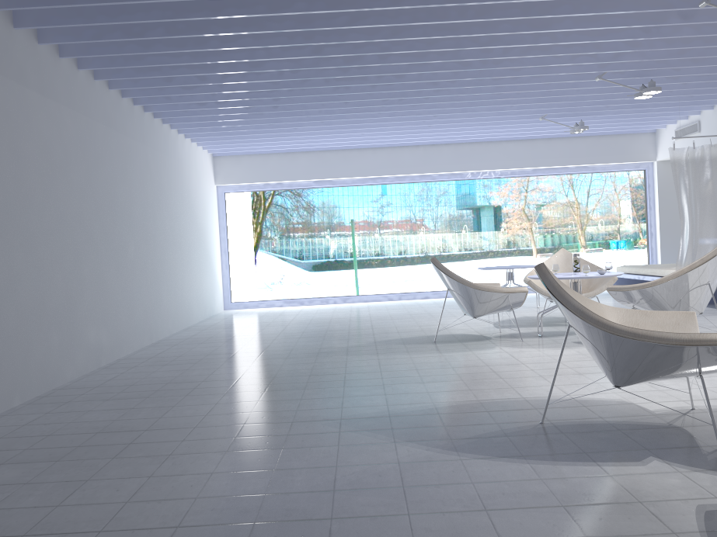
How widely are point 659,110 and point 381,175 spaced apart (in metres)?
4.09

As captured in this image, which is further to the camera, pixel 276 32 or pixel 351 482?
pixel 276 32

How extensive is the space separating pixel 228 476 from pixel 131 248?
446cm

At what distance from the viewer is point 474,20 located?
493cm

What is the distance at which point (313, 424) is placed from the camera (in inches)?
136

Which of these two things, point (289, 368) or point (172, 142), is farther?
point (172, 142)

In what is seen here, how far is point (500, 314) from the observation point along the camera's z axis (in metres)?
8.15

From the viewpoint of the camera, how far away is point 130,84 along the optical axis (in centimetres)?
631

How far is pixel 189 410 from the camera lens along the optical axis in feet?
12.9

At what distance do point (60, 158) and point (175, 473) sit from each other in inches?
129

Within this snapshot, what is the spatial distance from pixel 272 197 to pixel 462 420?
9748 millimetres

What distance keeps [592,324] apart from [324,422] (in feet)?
4.66

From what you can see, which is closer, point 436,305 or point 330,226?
point 436,305

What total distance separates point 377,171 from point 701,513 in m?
9.11

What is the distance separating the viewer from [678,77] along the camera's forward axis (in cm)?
736

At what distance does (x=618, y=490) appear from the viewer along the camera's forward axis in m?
2.35

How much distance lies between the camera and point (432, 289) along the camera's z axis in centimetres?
1273

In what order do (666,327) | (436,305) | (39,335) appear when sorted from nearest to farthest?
(666,327), (39,335), (436,305)

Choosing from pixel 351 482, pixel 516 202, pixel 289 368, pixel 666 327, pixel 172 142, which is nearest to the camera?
pixel 351 482

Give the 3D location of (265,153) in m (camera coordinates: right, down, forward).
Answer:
(-1.47, -1.82, 10.86)

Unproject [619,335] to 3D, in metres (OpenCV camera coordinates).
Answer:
(1.04, 0.27, 2.74)

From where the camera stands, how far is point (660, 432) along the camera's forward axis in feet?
9.82

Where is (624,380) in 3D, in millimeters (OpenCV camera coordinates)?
(1130, 476, 2921)
